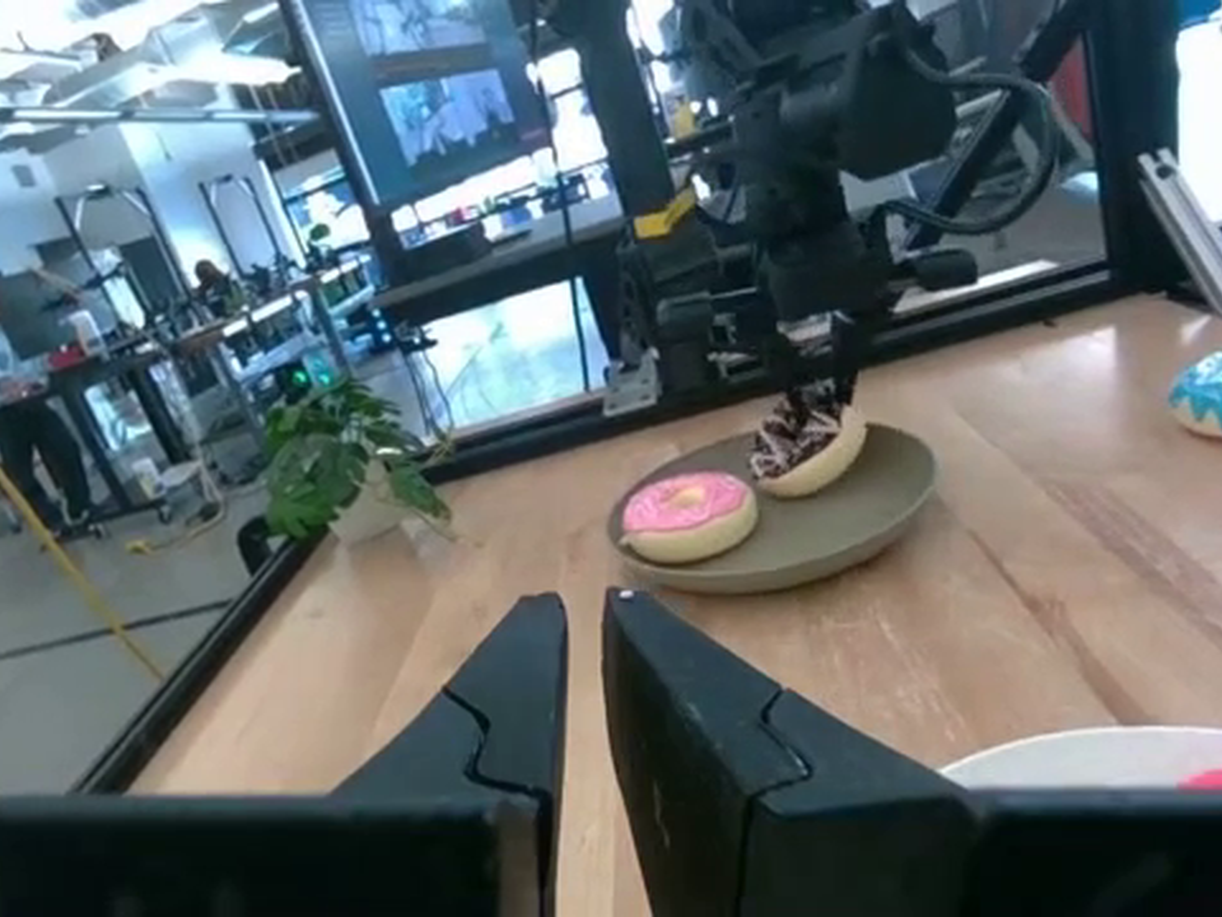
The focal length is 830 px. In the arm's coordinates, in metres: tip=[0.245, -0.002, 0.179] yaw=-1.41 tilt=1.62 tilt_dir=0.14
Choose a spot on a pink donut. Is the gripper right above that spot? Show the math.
Pink donut: at (691, 510)
Going straight down, the gripper lands: below the picture
Offset right in the picture ≈ 0.063 m
Offset up in the picture ≈ 0.368 m
Picture right, in the arm's axes = (cos(yaw), sin(yaw)) = (cos(-1.41), sin(-1.41)) = (0.160, -0.987)
Picture up, in the arm's axes = (-sin(yaw), cos(yaw)) = (0.987, 0.160)
Move = offset right × picture right + offset up × picture up = 0.063 × (0.160, -0.987) + 0.368 × (0.987, 0.160) = (0.373, -0.003) m
Goal = tip + move = (0.245, -0.002) + (0.373, -0.003) = (0.618, -0.005) m
Length of the move = √(0.373² + (-0.003)²) = 0.373 m
Lined up (within 0.02 m)? 0.373 ≥ 0.02, so no
